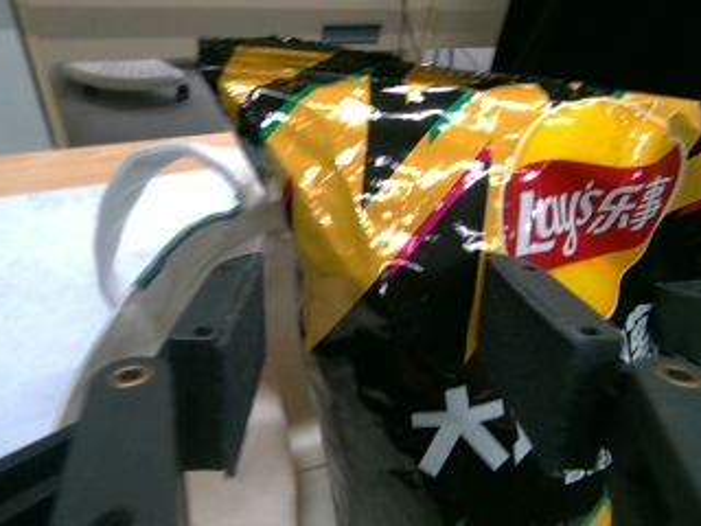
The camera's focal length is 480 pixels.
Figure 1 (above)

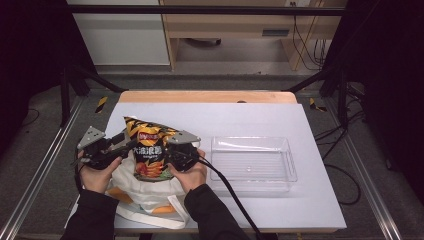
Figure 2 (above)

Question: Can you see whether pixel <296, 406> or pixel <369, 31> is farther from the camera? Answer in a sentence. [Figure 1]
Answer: Pixel <369, 31> is the more distant one.

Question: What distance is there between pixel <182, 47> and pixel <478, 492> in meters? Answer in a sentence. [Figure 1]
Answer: That's roughly 1.45 metres.

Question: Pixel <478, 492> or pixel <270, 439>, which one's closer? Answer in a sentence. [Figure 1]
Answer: I'd say pixel <478, 492>.

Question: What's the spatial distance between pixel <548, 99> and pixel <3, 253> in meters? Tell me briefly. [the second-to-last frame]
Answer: Straight line: 0.32 metres.

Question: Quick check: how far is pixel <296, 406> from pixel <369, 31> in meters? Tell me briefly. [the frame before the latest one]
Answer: Best guess: 1.51 metres.

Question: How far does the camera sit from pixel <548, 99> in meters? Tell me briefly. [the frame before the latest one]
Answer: Estimated at 0.12 metres.

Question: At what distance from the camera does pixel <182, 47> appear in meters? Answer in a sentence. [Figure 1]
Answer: It's roughly 1.30 metres from the lens.

